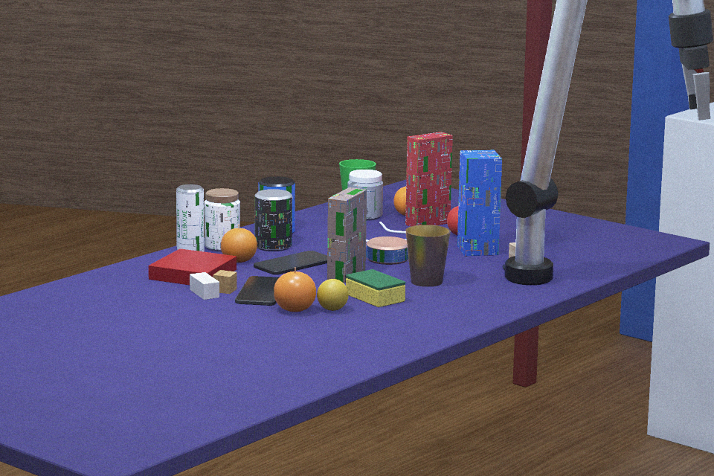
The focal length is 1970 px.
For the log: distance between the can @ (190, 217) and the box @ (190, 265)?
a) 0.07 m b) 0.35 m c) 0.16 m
c) 0.16 m

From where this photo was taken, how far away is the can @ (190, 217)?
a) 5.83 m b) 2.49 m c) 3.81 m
c) 3.81 m

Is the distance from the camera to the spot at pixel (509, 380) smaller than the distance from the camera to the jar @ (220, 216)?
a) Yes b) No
b) No

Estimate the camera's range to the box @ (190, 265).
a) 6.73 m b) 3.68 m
b) 3.68 m

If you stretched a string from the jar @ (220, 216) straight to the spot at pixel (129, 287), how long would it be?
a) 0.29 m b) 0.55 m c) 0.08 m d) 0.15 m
a) 0.29 m

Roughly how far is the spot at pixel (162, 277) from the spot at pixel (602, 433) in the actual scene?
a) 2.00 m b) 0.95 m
a) 2.00 m

